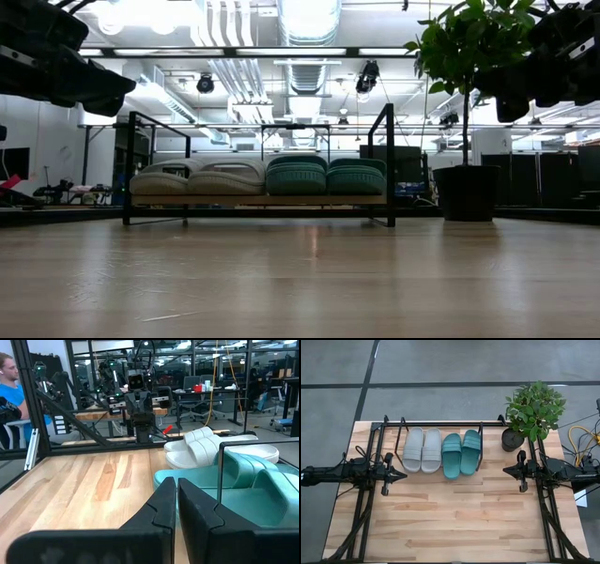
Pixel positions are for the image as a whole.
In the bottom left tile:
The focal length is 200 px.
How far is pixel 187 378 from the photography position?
4.433 meters

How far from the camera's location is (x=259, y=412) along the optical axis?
499.2cm

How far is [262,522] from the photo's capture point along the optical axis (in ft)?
0.818

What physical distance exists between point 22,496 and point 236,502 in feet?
1.563

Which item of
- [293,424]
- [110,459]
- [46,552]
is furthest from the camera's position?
[293,424]

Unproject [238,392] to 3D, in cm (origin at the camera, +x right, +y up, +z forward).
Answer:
(200.4, 134.2, 444.0)

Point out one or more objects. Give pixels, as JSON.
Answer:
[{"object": "person", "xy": [6, 386]}]

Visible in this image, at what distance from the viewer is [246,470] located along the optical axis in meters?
0.301

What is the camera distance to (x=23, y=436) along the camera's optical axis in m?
2.098

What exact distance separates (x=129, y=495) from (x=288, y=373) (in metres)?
4.608

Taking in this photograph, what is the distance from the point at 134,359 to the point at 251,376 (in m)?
4.651

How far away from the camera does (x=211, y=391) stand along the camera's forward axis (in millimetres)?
4314

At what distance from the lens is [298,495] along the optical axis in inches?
8.66

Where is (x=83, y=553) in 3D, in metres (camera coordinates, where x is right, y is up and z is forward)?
(-0.011, -0.017, 0.035)

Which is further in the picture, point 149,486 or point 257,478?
point 149,486

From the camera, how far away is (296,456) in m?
2.689

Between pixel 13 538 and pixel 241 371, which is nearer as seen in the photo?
pixel 13 538

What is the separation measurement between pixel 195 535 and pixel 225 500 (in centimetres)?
22.3
